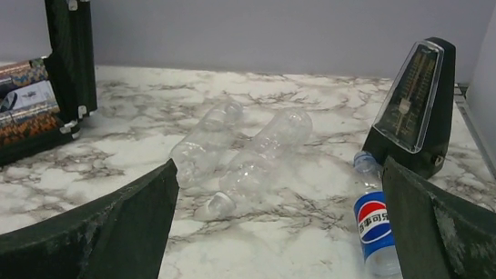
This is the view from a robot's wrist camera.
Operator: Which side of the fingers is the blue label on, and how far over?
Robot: 10 cm to the right
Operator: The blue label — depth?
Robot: ~39 cm
